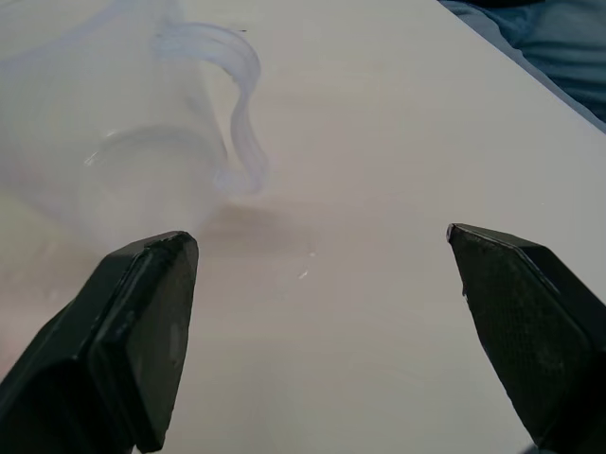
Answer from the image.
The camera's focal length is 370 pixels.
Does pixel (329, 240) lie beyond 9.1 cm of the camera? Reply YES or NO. YES
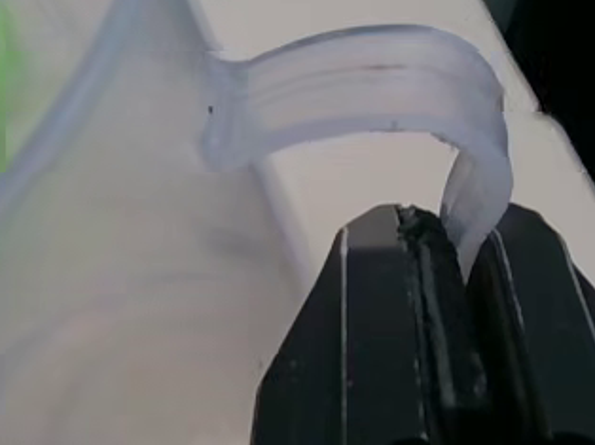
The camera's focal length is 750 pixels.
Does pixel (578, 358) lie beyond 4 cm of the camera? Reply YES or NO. YES
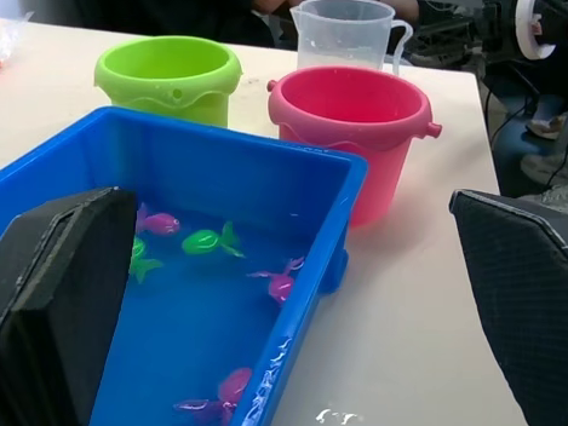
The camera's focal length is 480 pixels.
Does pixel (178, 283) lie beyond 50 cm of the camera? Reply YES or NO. NO
